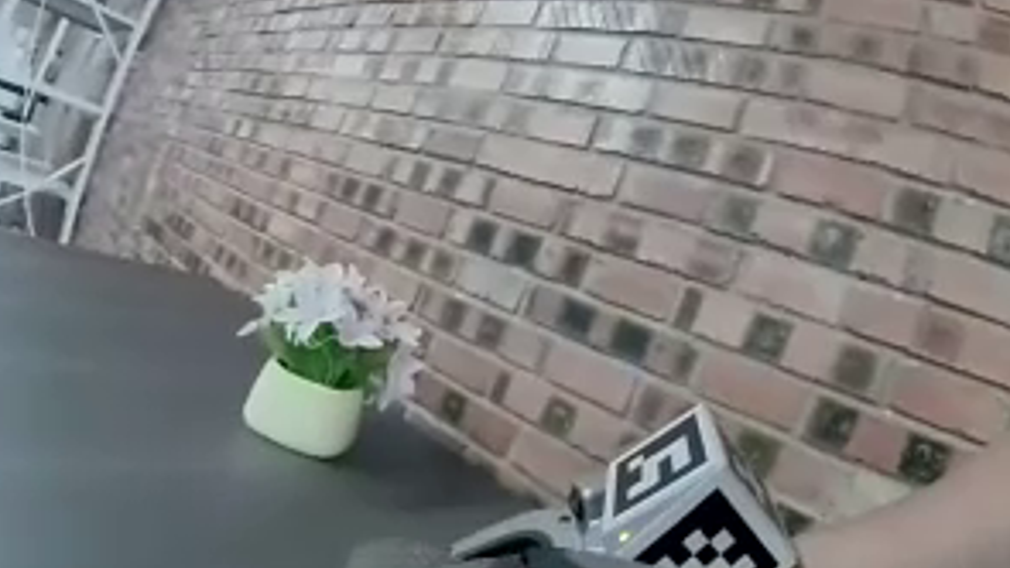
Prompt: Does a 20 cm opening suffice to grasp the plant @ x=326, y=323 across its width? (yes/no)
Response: yes

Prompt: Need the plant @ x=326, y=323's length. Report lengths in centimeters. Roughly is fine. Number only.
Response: 19

